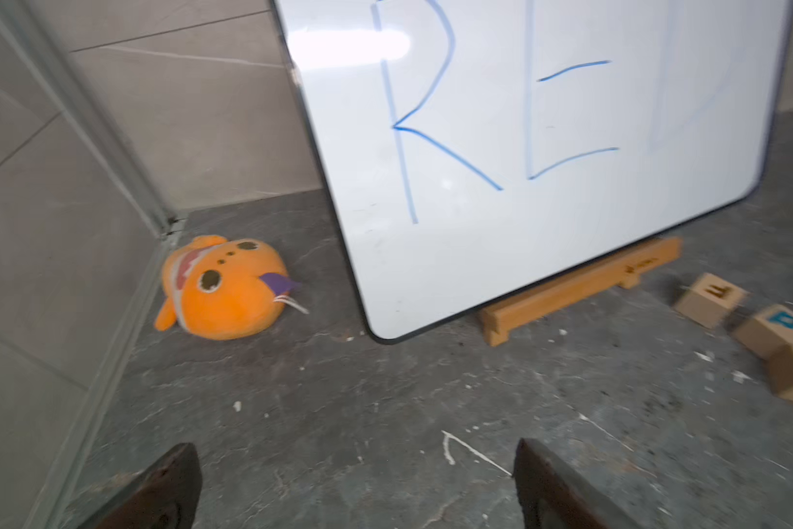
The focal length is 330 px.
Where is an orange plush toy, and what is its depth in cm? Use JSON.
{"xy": [228, 285], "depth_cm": 31.4}
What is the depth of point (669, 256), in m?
0.304
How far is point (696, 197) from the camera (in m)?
0.312
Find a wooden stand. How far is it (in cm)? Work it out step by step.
Location: (621, 269)
Edges: (483, 329), (680, 245)
Size in the image = √((680 − 483)² + (329 − 245)²) = 214 px
Actual size ≈ 19.9 cm
Distance from the camera = focal length × actual size ÷ size in the image = 330 × 19.9 ÷ 214 = 30.7 cm
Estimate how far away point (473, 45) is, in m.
0.230
